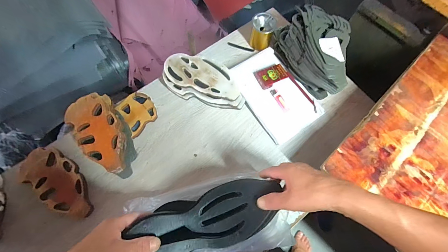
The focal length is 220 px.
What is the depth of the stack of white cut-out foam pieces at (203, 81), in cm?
66.1
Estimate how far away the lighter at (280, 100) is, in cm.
67.7
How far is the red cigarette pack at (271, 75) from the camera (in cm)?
69.6
